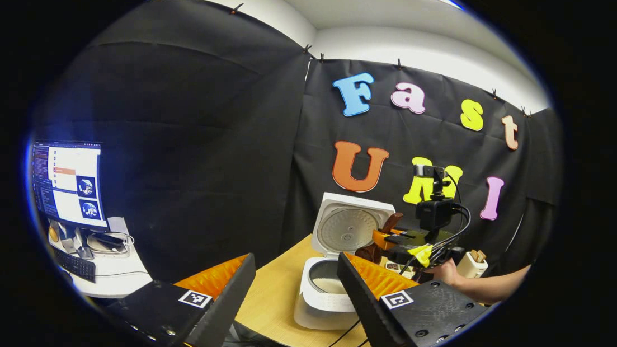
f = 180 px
Range to pixel column 340, row 168? Measure in inches. Answer in JSON. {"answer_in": 40.4}
the depth at the white rice cooker at column 322, row 305? Measure in inches. Answer in JSON. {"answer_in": 10.3}
How much farther than pixel column 412, row 189 is pixel column 314, row 78 from the camera? Measure in inches. Answer in JSON. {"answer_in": 9.0}
Report the depth value at pixel column 351, row 290. Measure in inches. Answer in JSON. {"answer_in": 4.1}
i need the depth for pixel column 411, row 179
Measure in inches. Answer in JSON. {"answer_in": 34.4}
What distance separates the white rice cooker at column 322, row 305 from pixel column 314, row 78? Measure in inches. Answer in JSON. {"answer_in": 53.2}
Let me know the depth of pixel column 206, row 138. Measure in inches. Answer in JSON. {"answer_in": 25.6}
Tell me the distance from the camera to pixel column 296, row 206. Measure in inches. Answer in JSON. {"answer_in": 42.9}
